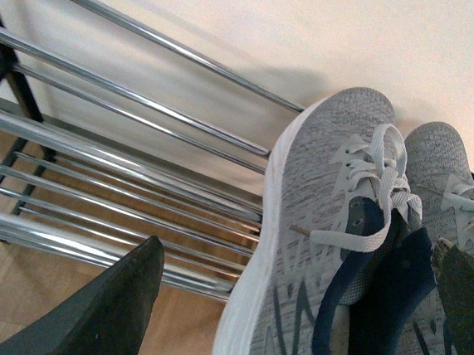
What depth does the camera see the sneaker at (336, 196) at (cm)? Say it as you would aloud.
Twenty-one centimetres.
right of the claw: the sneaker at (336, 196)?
Yes.
